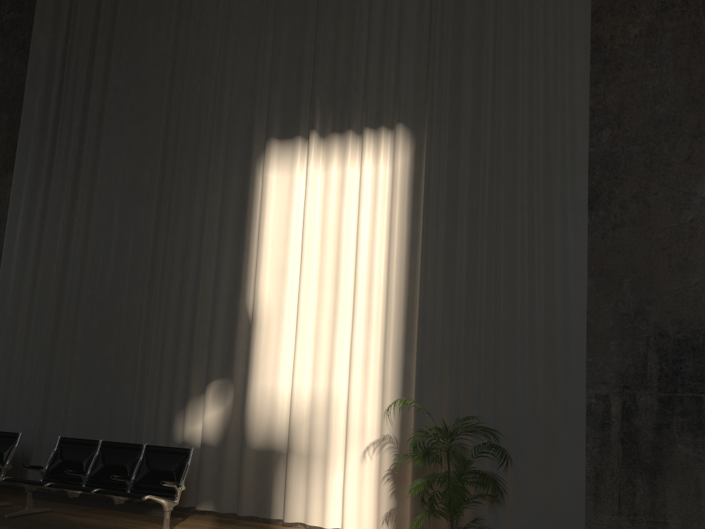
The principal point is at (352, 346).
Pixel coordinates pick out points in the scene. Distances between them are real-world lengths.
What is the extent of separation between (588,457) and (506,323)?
1.48 metres

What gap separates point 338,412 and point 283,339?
105 centimetres

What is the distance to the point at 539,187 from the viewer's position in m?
6.00

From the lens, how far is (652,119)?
5.85m

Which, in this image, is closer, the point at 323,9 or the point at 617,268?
the point at 617,268

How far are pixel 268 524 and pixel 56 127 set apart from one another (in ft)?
20.5

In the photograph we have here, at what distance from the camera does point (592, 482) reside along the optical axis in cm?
564

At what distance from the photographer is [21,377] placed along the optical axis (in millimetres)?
8108

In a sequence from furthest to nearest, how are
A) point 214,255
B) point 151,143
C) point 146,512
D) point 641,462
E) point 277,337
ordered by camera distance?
point 151,143 → point 214,255 → point 277,337 → point 146,512 → point 641,462

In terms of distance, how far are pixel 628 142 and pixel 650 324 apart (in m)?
1.81

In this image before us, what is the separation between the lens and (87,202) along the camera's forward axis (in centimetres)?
805

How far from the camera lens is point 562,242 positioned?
5.84 meters

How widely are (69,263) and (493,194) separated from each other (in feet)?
18.5

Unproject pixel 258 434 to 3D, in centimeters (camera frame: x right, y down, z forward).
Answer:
(-105, 99, 676)

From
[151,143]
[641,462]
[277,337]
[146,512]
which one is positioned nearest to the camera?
[641,462]

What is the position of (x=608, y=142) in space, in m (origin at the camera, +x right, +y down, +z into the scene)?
(2.53, -2.01, 5.96)

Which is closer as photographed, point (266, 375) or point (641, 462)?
point (641, 462)

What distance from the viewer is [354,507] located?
6.26 meters

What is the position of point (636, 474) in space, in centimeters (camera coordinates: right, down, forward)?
(259, 117, 552)

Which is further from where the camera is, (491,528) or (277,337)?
(277,337)

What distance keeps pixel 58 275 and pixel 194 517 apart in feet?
12.4

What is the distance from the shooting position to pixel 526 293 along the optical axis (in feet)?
19.4

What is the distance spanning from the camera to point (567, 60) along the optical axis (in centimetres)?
607
